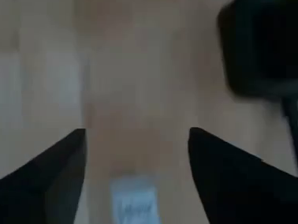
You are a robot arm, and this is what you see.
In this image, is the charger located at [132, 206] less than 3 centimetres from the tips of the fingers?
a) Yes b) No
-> b) No
